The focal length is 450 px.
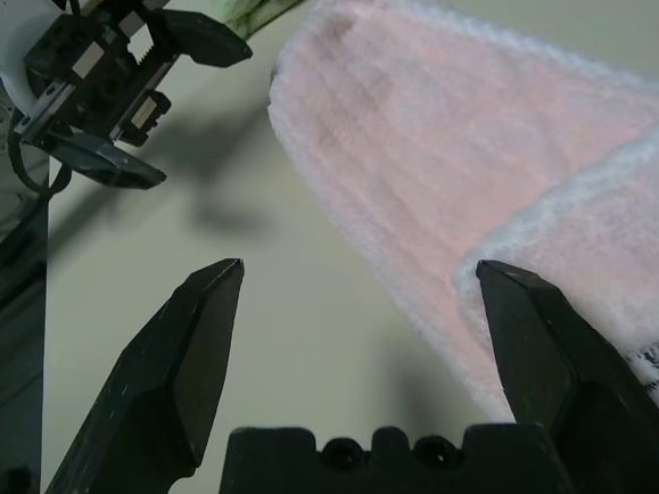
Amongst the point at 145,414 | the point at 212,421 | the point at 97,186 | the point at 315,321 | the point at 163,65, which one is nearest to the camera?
the point at 145,414

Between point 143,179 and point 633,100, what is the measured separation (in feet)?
0.629

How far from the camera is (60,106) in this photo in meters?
0.221

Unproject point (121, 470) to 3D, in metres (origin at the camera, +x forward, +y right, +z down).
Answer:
(0.068, -0.032, 0.035)

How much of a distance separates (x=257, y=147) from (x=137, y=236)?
0.094 meters

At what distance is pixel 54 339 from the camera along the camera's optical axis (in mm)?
258

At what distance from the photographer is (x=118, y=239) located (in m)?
0.283

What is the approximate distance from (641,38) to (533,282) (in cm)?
13.6

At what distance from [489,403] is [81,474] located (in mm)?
109

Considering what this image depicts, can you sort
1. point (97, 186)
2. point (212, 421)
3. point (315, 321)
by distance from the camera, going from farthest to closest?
point (97, 186) → point (315, 321) → point (212, 421)

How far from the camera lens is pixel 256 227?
0.741 ft

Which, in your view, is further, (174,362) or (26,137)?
(26,137)

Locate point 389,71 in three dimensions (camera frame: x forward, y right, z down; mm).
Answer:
(222, 30, -87)

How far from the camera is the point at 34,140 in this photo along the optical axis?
21.5 cm

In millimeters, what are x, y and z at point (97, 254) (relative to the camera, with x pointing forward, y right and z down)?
(286, -152, 5)

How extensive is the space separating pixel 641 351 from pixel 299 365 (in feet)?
0.353

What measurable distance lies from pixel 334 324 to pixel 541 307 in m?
0.091

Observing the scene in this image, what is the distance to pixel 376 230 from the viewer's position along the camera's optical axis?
0.187m

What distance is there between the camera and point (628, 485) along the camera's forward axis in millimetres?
71

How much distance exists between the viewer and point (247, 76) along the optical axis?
318 millimetres

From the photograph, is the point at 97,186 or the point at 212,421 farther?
the point at 97,186

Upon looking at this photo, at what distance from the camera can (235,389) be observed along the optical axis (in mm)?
180

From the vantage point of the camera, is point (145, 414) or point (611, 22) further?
point (611, 22)
